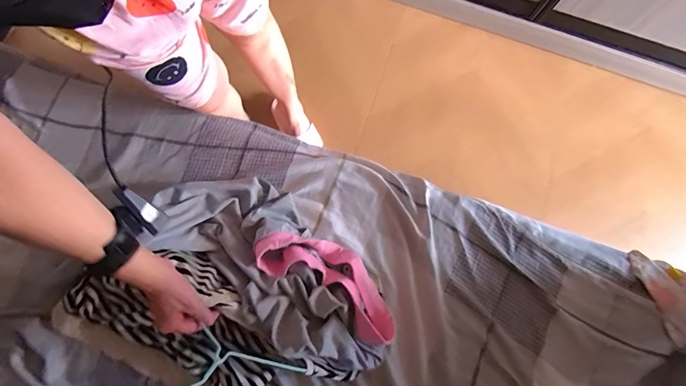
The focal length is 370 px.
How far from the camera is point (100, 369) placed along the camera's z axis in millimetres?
626

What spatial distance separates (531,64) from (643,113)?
15.09 inches

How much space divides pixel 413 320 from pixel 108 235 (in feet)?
1.630

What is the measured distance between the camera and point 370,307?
0.621 meters

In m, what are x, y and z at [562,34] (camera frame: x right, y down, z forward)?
(0.714, -0.518, 1.210)

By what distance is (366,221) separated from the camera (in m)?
0.706

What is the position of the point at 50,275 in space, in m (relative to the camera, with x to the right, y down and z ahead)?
(-0.505, 0.142, 0.629)

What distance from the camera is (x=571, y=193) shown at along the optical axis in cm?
123.8

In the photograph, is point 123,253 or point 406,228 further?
point 406,228

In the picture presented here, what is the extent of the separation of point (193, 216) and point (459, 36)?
1132 mm

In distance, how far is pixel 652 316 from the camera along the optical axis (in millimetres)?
680

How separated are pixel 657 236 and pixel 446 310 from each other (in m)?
0.917

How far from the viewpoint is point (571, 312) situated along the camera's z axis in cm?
68.4

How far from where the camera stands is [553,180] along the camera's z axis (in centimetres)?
126.2

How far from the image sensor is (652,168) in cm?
120.4

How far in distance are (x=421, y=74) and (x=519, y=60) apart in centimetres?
33.5

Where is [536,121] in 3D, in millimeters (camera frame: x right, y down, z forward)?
(665, -249, 1287)

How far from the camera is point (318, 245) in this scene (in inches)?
25.54

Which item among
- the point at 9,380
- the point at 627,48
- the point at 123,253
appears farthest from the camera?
the point at 627,48

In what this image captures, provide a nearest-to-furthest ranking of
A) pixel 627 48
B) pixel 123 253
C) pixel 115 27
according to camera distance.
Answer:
1. pixel 123 253
2. pixel 115 27
3. pixel 627 48

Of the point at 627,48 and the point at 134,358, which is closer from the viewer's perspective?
the point at 134,358

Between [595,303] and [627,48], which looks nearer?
[595,303]

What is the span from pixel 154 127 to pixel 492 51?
1.134 metres
